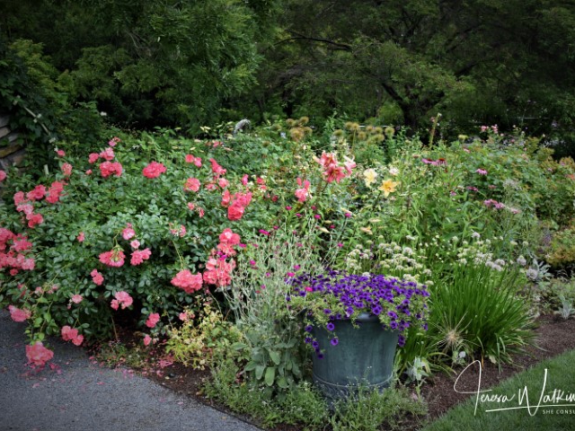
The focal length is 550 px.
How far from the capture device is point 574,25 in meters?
9.00

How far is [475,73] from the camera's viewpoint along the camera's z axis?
10843 mm

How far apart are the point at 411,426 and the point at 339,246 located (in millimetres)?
1659

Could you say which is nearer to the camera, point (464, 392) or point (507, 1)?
point (464, 392)

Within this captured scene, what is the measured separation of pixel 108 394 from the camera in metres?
3.26

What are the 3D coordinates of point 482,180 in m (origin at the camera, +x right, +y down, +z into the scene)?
(2.00, -0.37, 5.64)

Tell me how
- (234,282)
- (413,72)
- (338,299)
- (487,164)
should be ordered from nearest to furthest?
(338,299)
(234,282)
(487,164)
(413,72)

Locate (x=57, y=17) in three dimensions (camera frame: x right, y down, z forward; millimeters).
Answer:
(-5184, -4474, 12425)

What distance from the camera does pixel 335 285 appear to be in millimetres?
2887

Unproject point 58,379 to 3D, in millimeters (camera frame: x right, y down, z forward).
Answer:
(-1445, 1036, 3476)

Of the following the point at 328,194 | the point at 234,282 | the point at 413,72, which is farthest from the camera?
the point at 413,72

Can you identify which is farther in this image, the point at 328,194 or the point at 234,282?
the point at 328,194

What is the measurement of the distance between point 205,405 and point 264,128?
374 centimetres

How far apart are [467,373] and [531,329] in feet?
2.93

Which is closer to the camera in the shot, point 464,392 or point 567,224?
point 464,392

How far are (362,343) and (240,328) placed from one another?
988 mm

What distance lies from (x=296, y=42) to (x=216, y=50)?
7346 millimetres

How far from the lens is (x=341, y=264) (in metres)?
4.04

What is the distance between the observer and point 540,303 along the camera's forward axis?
4.44 m

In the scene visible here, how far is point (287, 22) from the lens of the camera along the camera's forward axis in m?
11.0

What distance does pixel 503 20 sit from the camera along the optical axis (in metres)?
9.93

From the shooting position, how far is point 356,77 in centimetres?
987

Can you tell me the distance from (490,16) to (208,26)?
288 inches
